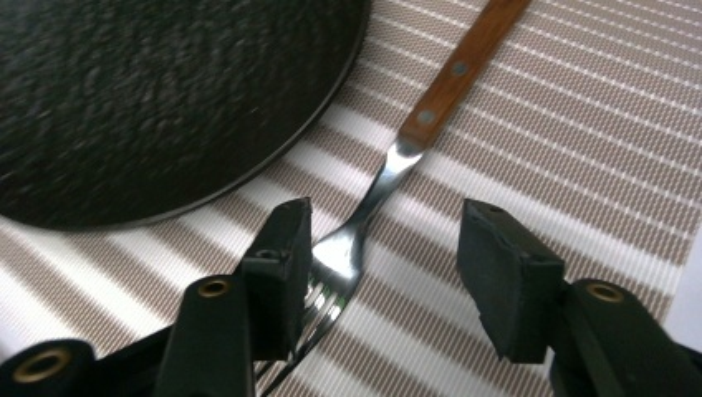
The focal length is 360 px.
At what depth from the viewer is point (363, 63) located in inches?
6.69

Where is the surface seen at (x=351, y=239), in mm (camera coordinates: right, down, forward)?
(1, 16, 141)

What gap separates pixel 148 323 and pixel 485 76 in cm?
17.6

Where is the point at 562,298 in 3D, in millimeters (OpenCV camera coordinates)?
(41, 19, 69)

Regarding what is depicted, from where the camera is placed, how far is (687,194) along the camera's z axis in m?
0.13

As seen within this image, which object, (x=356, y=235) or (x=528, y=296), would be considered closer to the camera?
(x=528, y=296)

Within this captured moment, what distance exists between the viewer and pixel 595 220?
13.4 cm

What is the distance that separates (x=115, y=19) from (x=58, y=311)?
0.482 ft

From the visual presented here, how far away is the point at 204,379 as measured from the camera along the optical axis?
4.7 centimetres

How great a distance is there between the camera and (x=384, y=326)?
132mm

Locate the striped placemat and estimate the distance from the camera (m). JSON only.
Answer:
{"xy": [580, 124], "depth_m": 0.147}

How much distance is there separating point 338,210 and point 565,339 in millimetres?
95

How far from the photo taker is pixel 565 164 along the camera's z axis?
143 mm

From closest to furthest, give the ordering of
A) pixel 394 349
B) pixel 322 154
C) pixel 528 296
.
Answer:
pixel 528 296, pixel 394 349, pixel 322 154

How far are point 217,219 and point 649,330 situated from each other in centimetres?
14.2

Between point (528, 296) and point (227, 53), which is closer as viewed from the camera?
point (528, 296)

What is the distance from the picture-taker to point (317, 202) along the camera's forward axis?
0.15 meters

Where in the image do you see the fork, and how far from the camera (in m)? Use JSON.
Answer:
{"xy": [389, 181], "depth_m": 0.147}

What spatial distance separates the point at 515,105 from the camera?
153 mm
